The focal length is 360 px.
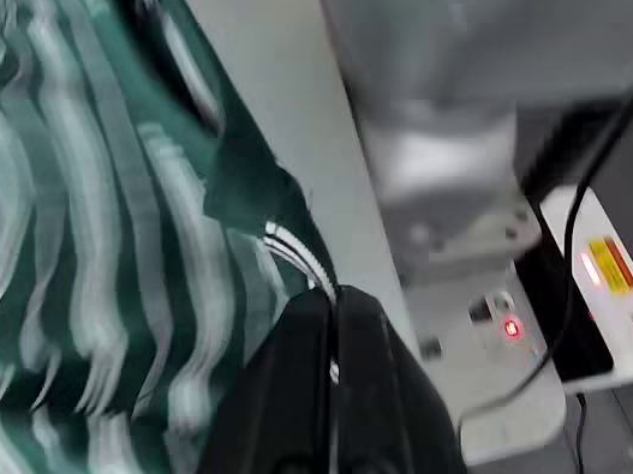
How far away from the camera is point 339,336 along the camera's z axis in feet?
0.226

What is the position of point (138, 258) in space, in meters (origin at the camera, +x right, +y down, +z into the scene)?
(-0.076, 0.009, 0.157)

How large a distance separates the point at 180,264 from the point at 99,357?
0.152 feet

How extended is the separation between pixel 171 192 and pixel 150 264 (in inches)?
1.30

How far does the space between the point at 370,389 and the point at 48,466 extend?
0.439 ft

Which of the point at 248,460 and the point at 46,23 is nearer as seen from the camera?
the point at 248,460

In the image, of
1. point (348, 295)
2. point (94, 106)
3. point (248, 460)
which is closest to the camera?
point (248, 460)

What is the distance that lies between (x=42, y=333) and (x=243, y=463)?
0.441ft

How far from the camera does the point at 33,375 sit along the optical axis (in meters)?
0.138

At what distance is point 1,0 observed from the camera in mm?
201

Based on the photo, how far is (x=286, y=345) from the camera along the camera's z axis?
67 mm

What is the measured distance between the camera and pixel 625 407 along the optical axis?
71.8 centimetres

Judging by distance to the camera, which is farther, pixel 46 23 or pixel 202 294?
pixel 46 23

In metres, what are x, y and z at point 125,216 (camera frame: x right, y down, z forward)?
(-0.087, -0.009, 0.168)

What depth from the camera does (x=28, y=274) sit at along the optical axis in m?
0.156

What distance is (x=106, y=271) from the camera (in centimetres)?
15.4

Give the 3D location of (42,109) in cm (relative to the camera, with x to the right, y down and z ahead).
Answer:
(-14.2, -6.6, 19.5)

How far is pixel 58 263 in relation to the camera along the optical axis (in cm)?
16.0

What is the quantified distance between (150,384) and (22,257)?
0.271 feet

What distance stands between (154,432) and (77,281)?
0.071m

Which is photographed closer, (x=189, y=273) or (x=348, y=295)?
(x=348, y=295)

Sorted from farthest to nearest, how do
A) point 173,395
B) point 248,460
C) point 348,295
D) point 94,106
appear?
point 94,106
point 173,395
point 348,295
point 248,460

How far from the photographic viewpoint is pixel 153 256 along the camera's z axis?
0.157 m
